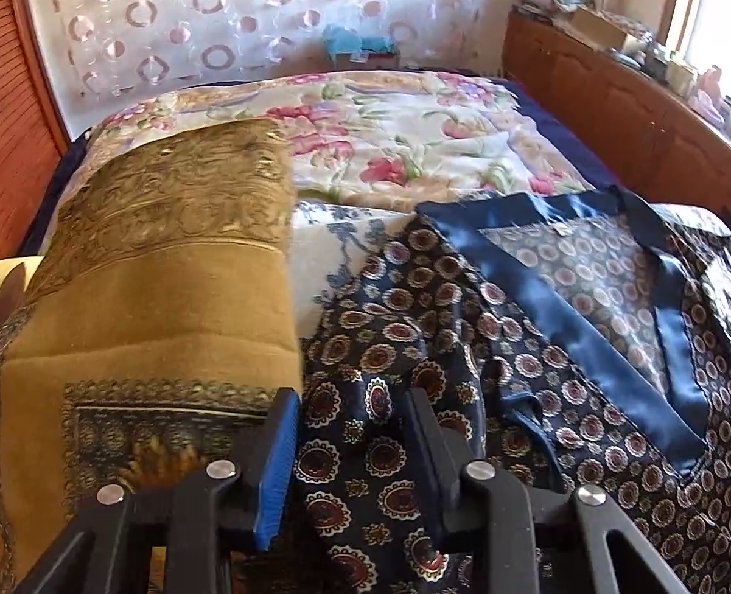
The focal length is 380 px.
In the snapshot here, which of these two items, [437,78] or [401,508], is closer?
[401,508]

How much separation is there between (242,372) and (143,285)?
58 mm

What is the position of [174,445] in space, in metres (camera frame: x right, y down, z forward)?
(-0.059, 0.046, 0.100)

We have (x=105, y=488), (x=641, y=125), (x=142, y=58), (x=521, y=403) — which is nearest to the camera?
(x=105, y=488)

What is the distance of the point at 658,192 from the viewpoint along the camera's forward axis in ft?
3.469

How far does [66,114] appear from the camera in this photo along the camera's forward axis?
124.1 cm

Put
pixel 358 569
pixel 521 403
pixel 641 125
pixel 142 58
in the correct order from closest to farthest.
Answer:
pixel 358 569
pixel 521 403
pixel 641 125
pixel 142 58

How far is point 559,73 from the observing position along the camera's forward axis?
4.391 ft

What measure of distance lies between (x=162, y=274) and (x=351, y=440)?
9.6 cm

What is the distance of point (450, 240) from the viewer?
22.3 centimetres

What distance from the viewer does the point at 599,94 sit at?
1179mm

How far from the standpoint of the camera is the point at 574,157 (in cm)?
84.0

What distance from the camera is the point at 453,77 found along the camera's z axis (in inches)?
43.74

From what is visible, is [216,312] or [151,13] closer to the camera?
[216,312]

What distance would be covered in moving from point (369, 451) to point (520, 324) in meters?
0.122

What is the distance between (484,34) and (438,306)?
200.5cm

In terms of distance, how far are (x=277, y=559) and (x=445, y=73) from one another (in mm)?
1374

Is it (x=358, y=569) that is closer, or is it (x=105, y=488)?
(x=105, y=488)

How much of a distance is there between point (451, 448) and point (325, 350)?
8.5 cm

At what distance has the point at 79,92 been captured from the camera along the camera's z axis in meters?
1.200

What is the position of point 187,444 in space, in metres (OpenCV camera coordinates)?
(-0.055, 0.045, 0.100)

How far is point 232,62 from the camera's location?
1398 mm

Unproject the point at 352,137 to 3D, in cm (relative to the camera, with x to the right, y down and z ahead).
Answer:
(-2.7, -36.5, 80.6)
